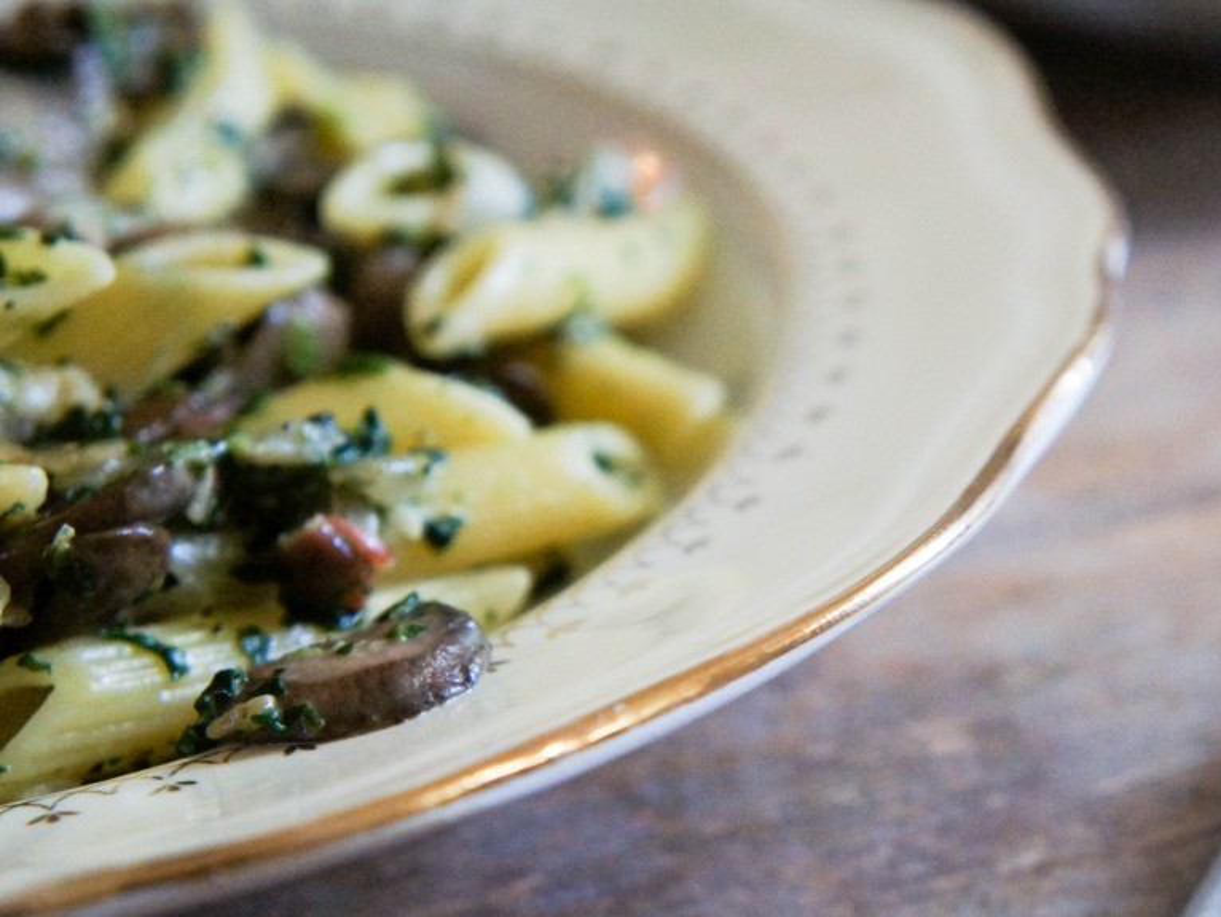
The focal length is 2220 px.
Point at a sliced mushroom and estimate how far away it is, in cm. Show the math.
Pixel: (353, 681)
Opposite edges: (203, 726), (486, 641)
Span in the image = √((486 − 203)² + (726 − 641)²) = 295 px
Actual span ≈ 2.9 cm
Distance from the camera = focal length × actual span ÷ span in the image = 2220 × 2.9 ÷ 295 = 21.8 cm
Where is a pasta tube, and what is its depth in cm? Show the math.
Pixel: (172, 303)
Opposite edges: (11, 356), (316, 249)
Span in the image = √((316 − 11)² + (356 − 249)²) = 323 px
Actual span ≈ 3.9 cm
Distance from the camera = focal length × actual span ÷ span in the image = 2220 × 3.9 ÷ 323 = 26.8 cm
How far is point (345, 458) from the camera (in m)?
0.252
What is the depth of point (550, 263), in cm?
30.0
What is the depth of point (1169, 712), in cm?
26.7
